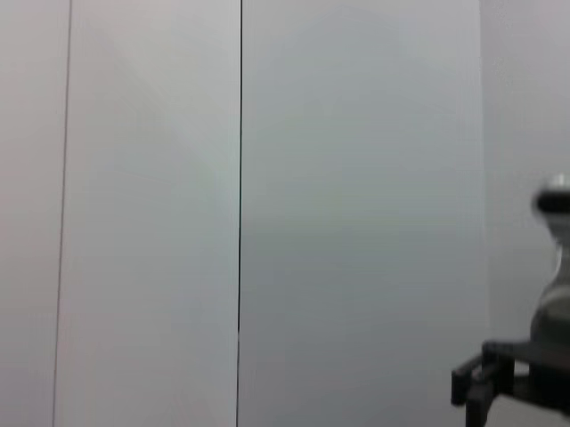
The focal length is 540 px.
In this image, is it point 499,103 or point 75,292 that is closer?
point 75,292

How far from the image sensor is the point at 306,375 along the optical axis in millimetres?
776

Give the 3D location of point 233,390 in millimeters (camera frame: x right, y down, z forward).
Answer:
(-62, 241, 748)

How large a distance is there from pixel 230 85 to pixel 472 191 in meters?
0.399

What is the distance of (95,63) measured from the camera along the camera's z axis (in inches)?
23.01

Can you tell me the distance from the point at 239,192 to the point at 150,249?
7.71 inches

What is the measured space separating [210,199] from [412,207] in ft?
1.013

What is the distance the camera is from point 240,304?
776 mm

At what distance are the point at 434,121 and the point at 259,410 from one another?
1.657 ft

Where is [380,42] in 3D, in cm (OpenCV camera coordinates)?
(15.9, -27.2, 85.3)

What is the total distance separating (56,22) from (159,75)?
0.166 meters

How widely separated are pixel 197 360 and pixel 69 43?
1.296 ft

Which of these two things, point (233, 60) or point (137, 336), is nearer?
point (137, 336)

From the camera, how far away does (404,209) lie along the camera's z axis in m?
0.826

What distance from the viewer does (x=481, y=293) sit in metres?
0.813

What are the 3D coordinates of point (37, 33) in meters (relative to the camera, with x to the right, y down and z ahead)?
(-0.225, -0.171, 0.512)

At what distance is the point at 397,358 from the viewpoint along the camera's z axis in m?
0.789

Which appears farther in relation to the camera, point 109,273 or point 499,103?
point 499,103

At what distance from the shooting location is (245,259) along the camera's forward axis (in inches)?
30.71

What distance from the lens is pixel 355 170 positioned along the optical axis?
32.44 inches

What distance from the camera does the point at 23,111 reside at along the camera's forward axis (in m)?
0.492
